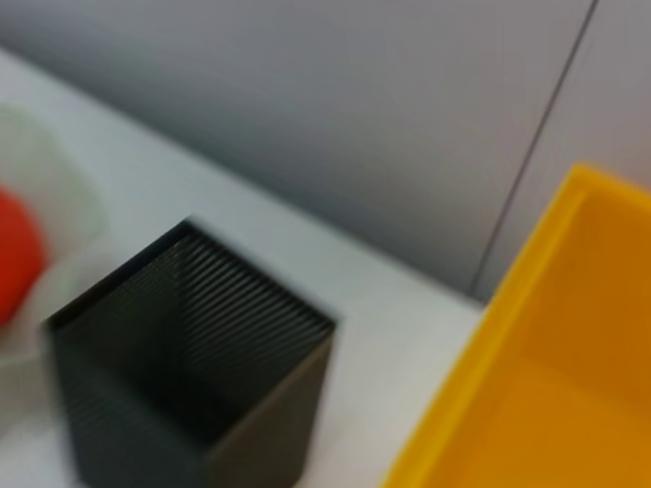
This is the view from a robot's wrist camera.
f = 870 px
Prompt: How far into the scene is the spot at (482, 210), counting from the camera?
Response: Approximately 47.1 centimeters.

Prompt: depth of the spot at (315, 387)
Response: Around 30.8 centimeters.

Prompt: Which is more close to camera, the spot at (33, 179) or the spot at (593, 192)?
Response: Going with the spot at (593, 192).

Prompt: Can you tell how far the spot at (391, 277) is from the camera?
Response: 46.4 centimeters or so.

